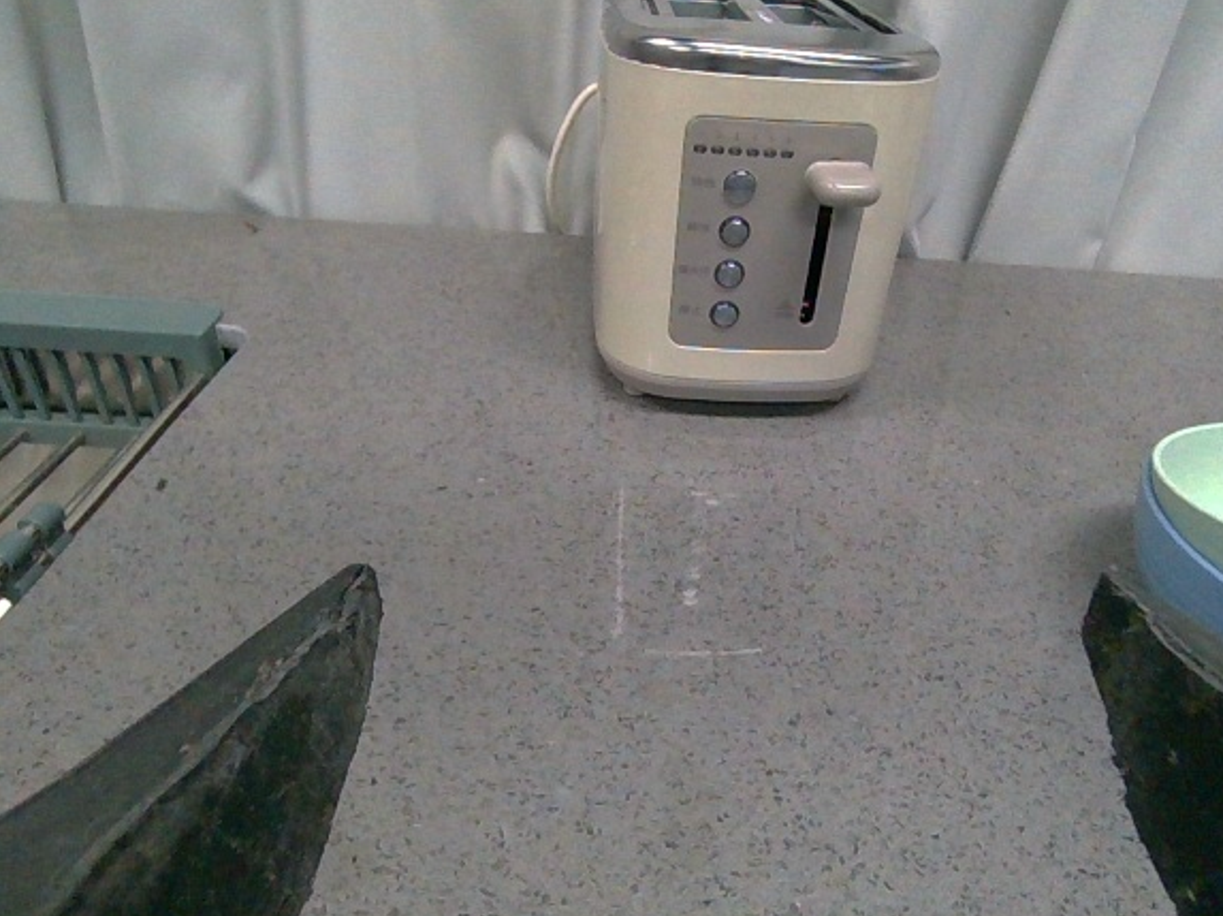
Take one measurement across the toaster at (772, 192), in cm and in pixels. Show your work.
Real size ≈ 15.0 cm
Opposite edges: (599, 184), (908, 200)
Size in the image = √((908 - 599)² + (200 - 184)²) = 309 px
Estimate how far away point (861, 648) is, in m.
0.332
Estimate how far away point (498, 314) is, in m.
0.558
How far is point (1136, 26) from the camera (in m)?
0.580
